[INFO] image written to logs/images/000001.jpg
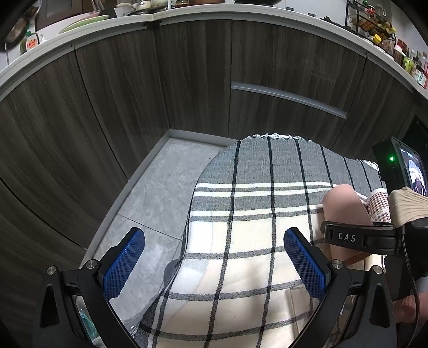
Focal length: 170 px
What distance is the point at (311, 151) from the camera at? That's 320 millimetres.
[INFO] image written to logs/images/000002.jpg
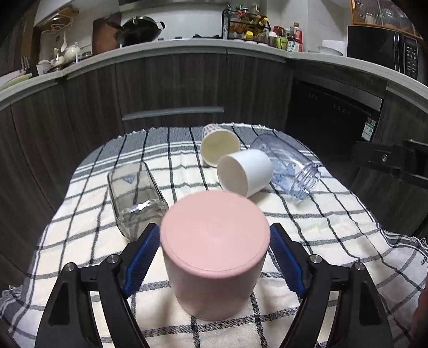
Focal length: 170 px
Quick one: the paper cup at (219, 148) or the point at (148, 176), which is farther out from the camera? The paper cup at (219, 148) is more distant.
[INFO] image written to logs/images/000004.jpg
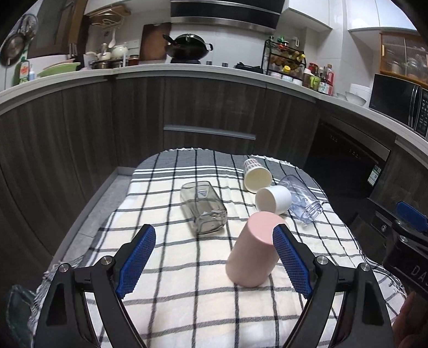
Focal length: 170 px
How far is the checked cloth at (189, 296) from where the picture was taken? Maybe 191 millimetres.
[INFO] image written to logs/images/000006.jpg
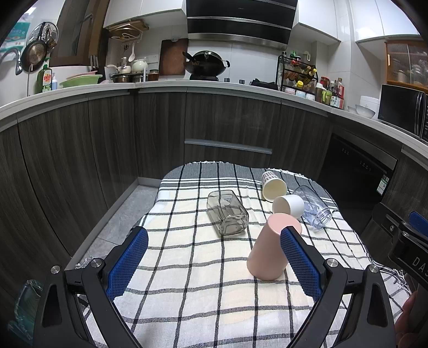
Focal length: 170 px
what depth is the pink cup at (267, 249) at About 227 millimetres.
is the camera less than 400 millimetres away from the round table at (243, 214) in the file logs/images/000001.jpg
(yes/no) Yes
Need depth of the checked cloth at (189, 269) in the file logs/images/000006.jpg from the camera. The checked cloth at (189, 269) in the file logs/images/000006.jpg sits about 258 millimetres away.
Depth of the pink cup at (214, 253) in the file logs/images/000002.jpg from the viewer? 71 millimetres, roughly.
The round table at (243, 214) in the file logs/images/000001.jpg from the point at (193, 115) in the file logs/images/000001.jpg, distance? Somewhere around 813 millimetres.
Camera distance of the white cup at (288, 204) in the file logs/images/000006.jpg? Looks like 356 millimetres.
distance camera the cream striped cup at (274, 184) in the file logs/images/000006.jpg It's 450 millimetres away.
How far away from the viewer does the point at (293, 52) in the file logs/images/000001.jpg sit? I'd estimate 502 millimetres.
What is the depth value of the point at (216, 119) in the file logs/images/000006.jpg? About 1034 millimetres from the camera.
